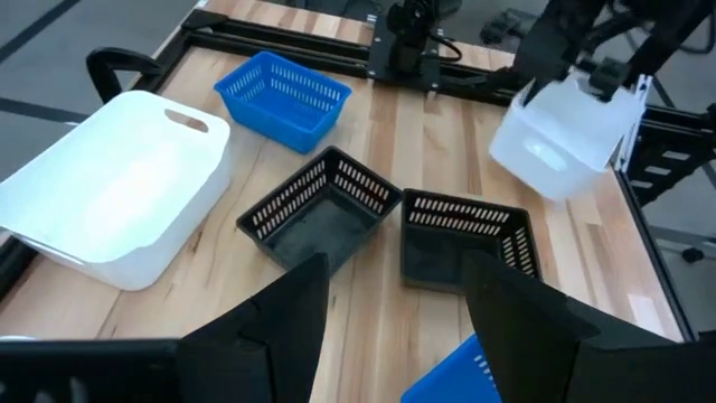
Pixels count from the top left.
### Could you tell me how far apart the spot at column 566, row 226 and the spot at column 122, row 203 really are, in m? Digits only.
0.571

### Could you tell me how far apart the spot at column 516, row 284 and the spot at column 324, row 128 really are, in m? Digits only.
0.455

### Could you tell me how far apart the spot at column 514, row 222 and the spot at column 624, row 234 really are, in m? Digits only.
0.201

